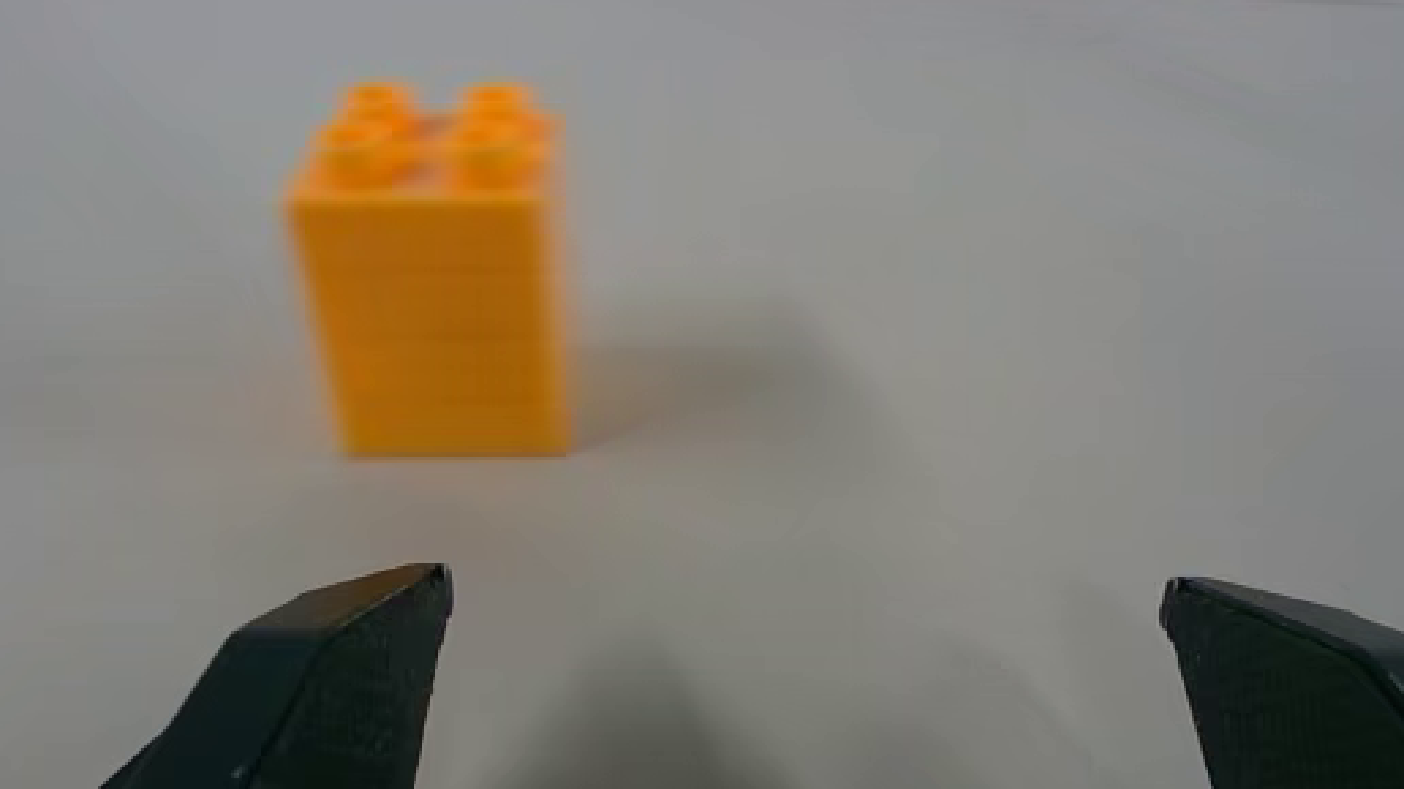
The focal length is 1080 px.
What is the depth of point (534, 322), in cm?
14.0
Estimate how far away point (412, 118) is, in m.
0.143
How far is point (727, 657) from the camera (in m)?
0.123
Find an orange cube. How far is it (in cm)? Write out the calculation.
Position in the image: (433, 267)
Endpoints: (419, 105), (436, 455)
Span in pixels = √((436 − 419)² + (455 − 105)²) = 350 px
Real span ≈ 4.8 cm
Distance from the camera = focal length × real span / span in pixels = 1080 × 4.8 / 350 = 14.8 cm
